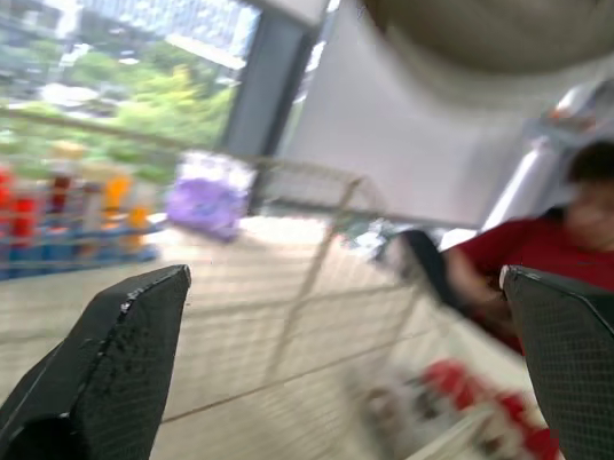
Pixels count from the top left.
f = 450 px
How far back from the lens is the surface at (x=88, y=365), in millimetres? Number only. 61
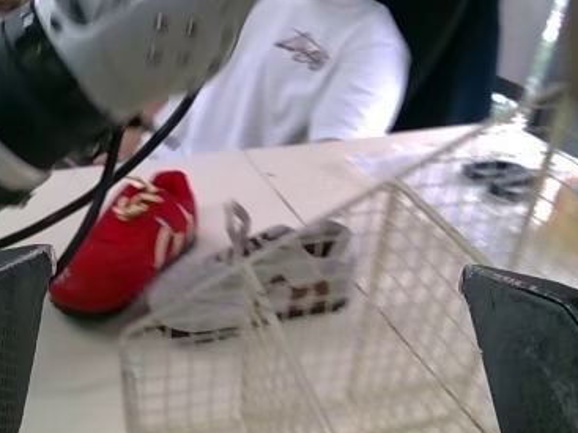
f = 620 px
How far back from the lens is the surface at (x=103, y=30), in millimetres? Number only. 212
